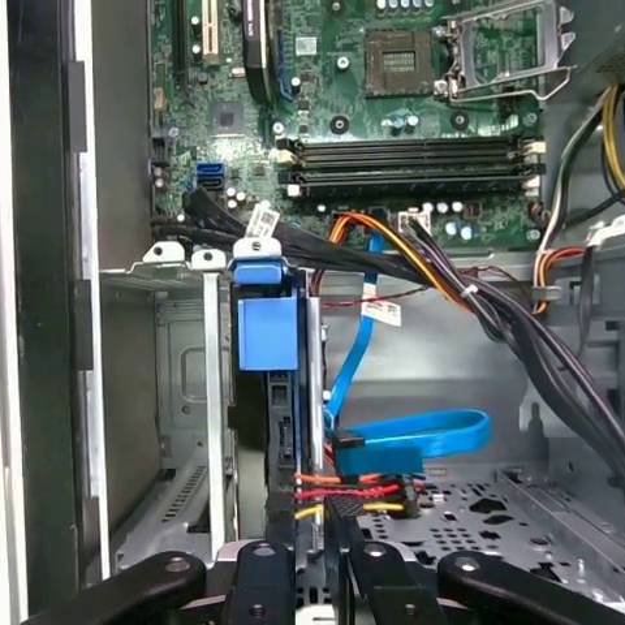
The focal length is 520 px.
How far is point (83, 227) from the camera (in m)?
0.18
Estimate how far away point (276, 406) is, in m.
0.19
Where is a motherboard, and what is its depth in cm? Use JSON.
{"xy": [310, 110], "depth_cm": 32.7}
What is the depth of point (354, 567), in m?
0.11
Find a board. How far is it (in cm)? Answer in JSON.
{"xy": [208, 117], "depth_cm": 32.9}
